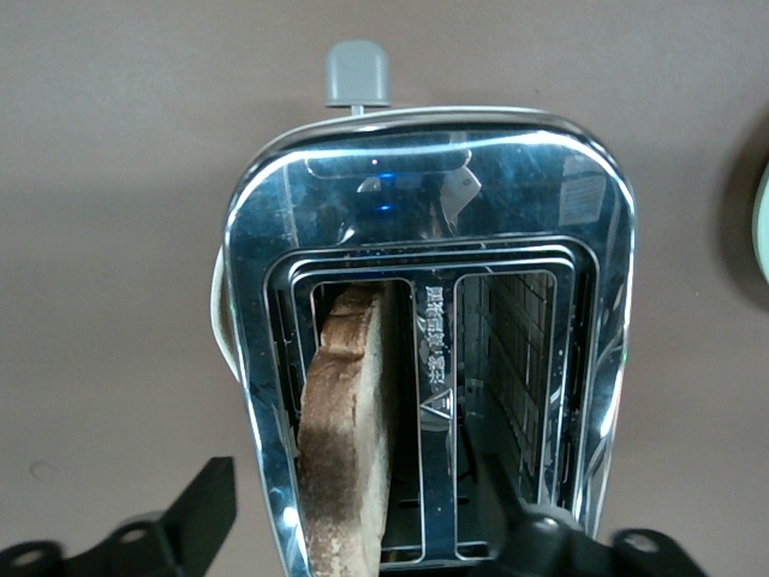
Vertically, in the gripper's view, how far is the toaster near (433, 180) from the jaws' center line (centimetres)? A rough figure will do. up 10 cm
Test item: indicate whether the toaster near (433, 180) is located left or right of the gripper. right
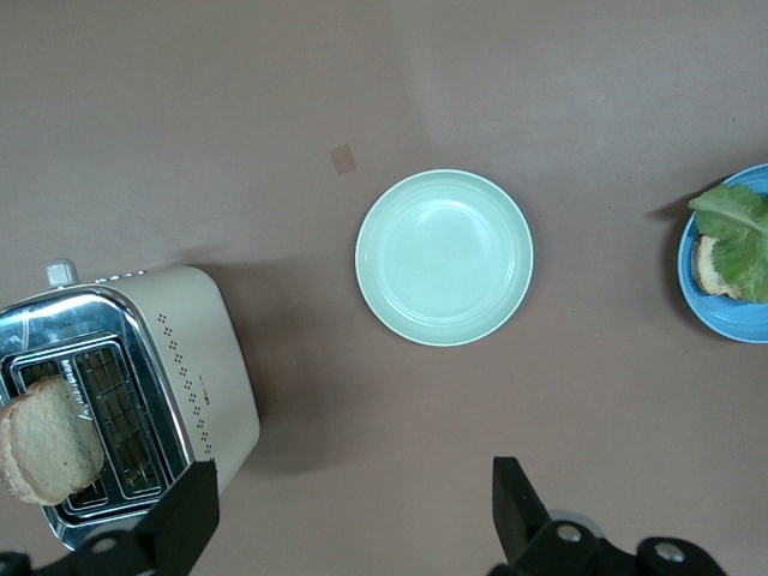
Vertically, in the gripper's view, how far is the mint-green plate near (444, 258) from the jaws' center line (centimetres)? A rough figure will do. up 7 cm
Test item: indicate whether the toaster near (132, 396) is located left or right of the gripper. left
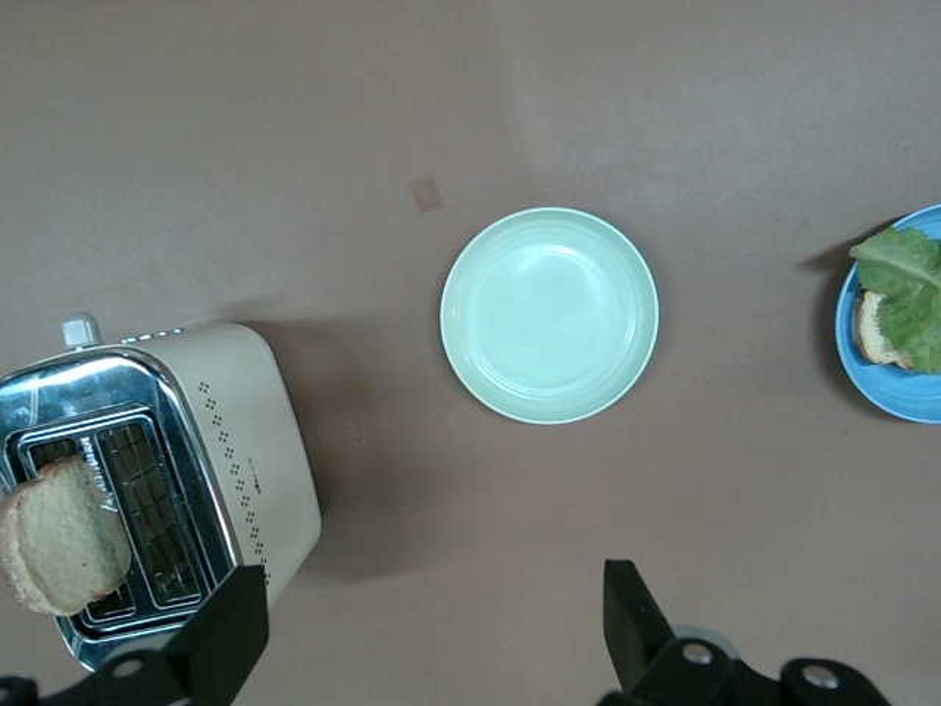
Test item: indicate whether the toaster near (241, 441) is located left or right of the gripper. left
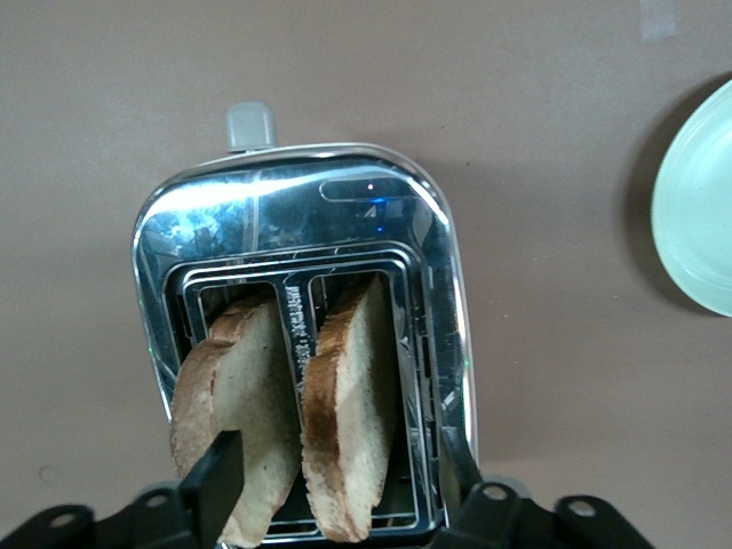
Test item: indicate whether the mint-green plate near (698, 219) is located left or right of the gripper. right
